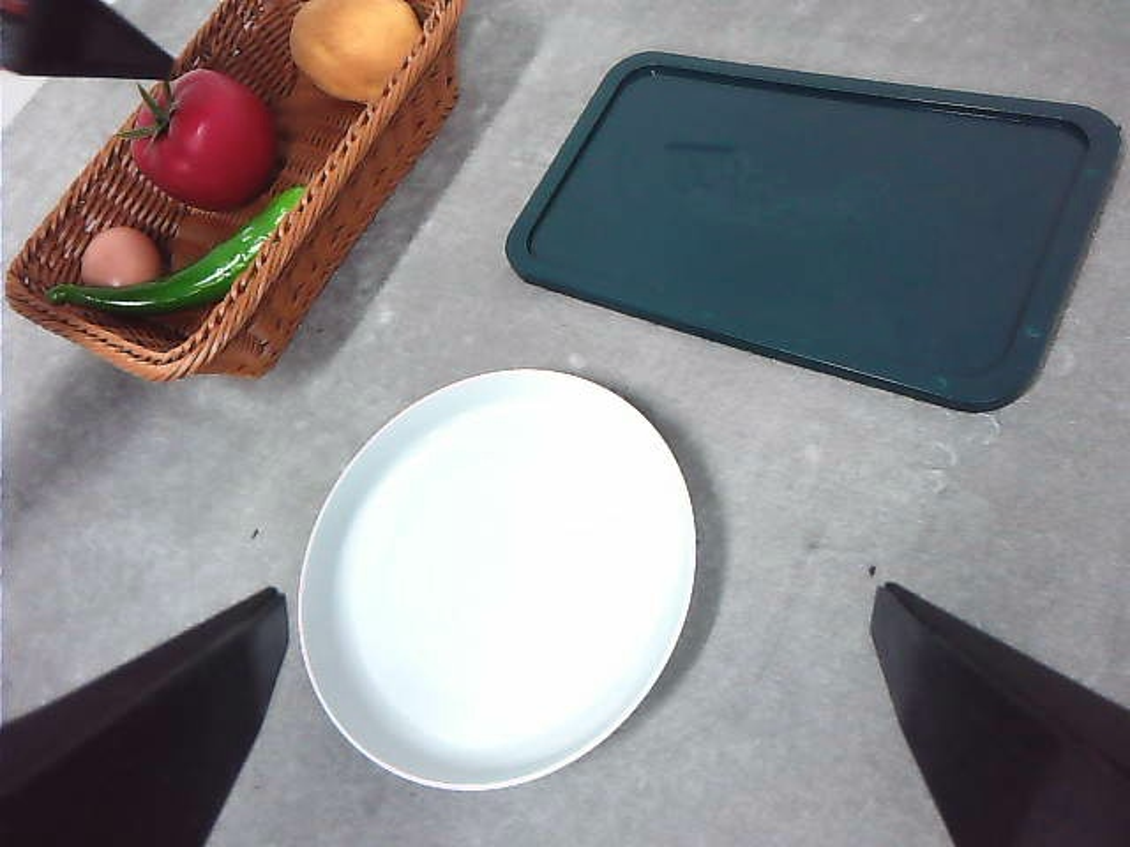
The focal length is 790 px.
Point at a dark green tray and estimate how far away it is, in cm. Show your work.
Pixel: (823, 219)
Endpoints: (570, 133), (1077, 274)
Apparent size = √((1077 − 570)² + (274 − 133)²) = 526 px
True size ≈ 26.8 cm
Distance from the camera = focal length × true size ÷ apparent size = 790 × 26.8 ÷ 526 = 40.3 cm
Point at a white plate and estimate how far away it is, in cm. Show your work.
Pixel: (498, 574)
Endpoints: (375, 763), (618, 398)
Apparent size = √((618 − 375)² + (763 − 398)²) = 438 px
True size ≈ 18.3 cm
Distance from the camera = focal length × true size ÷ apparent size = 790 × 18.3 ÷ 438 = 33.0 cm
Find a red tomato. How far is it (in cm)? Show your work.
Pixel: (205, 136)
Endpoints: (167, 195), (246, 86)
Apparent size = √((246 − 167)² + (195 − 86)²) = 135 px
True size ≈ 8.3 cm
Distance from the camera = focal length × true size ÷ apparent size = 790 × 8.3 ÷ 135 = 48.6 cm
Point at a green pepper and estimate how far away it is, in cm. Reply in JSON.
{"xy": [186, 276], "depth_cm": 45.4}
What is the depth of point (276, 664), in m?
0.12
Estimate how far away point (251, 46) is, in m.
0.54
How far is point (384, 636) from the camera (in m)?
0.36
